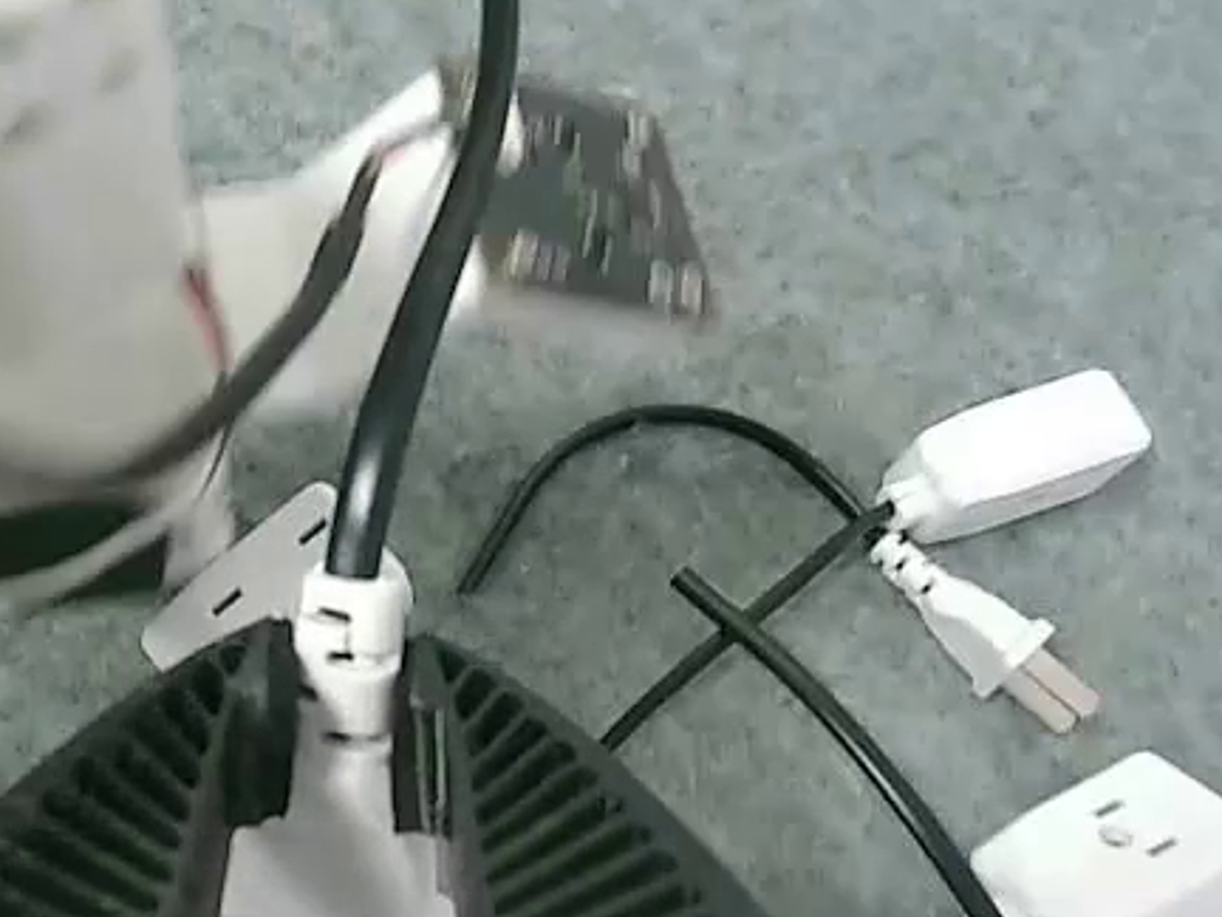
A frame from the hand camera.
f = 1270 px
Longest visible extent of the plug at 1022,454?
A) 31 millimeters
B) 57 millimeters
B)
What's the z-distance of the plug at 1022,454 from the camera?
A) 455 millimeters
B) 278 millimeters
B)
